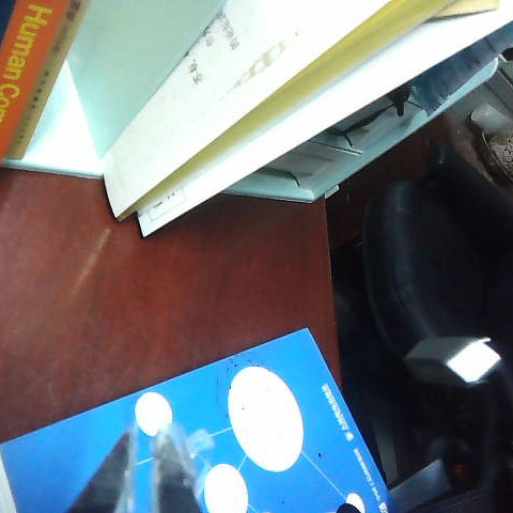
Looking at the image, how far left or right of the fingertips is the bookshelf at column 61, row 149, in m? Around 0.080 m to the left.
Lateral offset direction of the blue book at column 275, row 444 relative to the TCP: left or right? Right, judging by the image.
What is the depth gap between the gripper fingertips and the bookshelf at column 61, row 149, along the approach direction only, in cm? Around 25.4 cm forward.
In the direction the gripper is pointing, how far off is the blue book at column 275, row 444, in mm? 141 mm from the fingertips.
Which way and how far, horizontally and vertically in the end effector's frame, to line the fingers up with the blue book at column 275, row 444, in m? Move the gripper 0.059 m to the right and 0.164 m down.
